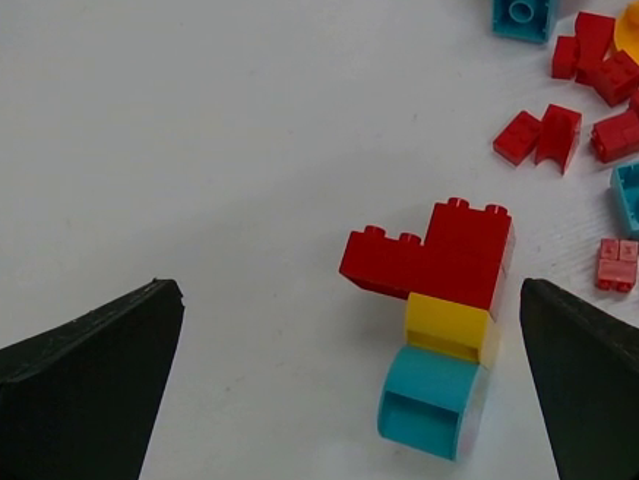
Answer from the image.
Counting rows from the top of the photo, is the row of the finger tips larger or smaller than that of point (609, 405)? smaller
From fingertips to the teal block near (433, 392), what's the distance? approx. 0.081 m
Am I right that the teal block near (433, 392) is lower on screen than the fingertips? yes
